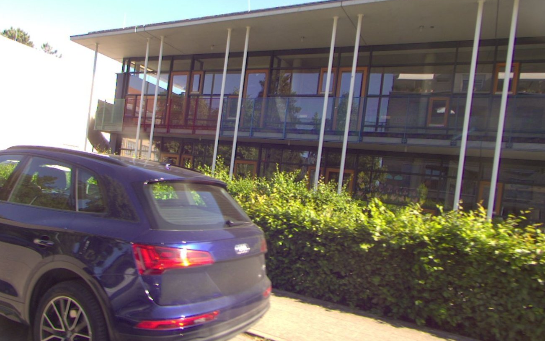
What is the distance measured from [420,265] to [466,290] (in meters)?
0.60

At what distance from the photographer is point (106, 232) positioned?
8.99 ft

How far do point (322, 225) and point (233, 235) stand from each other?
3.24 meters

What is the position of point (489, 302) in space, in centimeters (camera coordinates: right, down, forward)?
(257, 152, 512)

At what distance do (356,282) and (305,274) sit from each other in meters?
0.75

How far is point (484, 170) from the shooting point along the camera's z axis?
1587 centimetres

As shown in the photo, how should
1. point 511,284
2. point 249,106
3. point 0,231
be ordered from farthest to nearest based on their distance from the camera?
point 249,106 → point 511,284 → point 0,231

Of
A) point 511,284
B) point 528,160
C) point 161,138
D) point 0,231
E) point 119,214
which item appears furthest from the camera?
point 161,138

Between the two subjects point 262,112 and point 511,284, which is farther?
point 262,112

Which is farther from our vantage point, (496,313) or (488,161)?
(488,161)

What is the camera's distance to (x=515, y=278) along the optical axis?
199 inches

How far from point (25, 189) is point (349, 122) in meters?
10.4

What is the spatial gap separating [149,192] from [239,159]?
17663 millimetres

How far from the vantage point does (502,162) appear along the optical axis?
1323cm

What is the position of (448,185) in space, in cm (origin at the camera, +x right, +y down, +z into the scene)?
(577, 50, 1429)

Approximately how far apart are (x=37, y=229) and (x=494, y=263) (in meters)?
4.97

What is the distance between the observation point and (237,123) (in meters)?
14.3

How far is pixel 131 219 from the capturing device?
277cm

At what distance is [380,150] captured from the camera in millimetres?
14429

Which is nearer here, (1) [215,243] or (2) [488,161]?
(1) [215,243]

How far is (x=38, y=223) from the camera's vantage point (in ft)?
9.61

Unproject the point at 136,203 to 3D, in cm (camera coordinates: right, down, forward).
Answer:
(-96, 22, 284)

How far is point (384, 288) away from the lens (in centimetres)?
566
